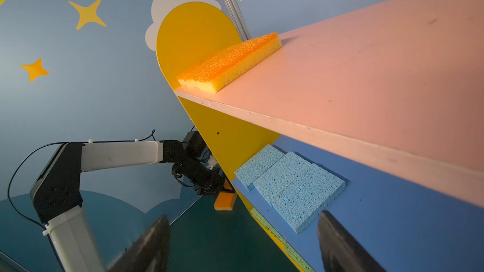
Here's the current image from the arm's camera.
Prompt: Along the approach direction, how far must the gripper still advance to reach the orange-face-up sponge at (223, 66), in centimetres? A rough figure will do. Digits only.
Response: 17

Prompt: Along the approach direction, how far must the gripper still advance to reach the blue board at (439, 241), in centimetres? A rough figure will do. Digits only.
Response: 8

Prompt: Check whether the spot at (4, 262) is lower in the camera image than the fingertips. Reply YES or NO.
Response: YES

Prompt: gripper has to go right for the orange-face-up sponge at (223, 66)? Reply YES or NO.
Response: NO

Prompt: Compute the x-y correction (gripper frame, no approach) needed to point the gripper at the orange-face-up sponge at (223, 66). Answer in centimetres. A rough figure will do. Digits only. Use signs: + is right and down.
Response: (-2, -3)

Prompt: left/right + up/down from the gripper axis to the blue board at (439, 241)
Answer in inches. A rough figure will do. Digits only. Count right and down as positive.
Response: (10, 6)

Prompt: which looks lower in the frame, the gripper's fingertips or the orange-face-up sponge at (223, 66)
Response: the gripper's fingertips

